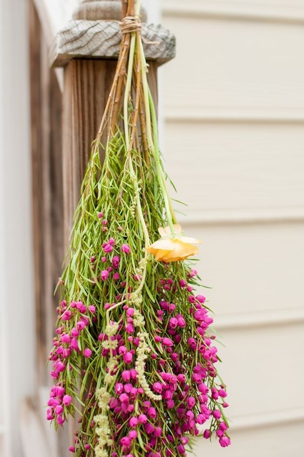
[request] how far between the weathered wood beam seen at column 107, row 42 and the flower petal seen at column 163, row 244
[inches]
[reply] The segment joining the weathered wood beam seen at column 107, row 42 and the flower petal seen at column 163, row 244 has a length of 11.6 inches.
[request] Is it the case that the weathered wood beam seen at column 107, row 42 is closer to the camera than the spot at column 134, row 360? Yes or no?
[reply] no
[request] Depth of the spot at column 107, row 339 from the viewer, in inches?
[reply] Judging by eye, the spot at column 107, row 339 is 31.0 inches from the camera.
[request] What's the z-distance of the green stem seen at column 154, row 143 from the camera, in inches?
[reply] The camera is separated from the green stem seen at column 154, row 143 by 35.0 inches.
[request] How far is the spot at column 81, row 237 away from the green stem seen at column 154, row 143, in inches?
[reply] The distance from the spot at column 81, row 237 to the green stem seen at column 154, row 143 is 5.8 inches.
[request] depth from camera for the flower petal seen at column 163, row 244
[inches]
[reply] Judging by eye, the flower petal seen at column 163, row 244 is 30.6 inches from the camera.
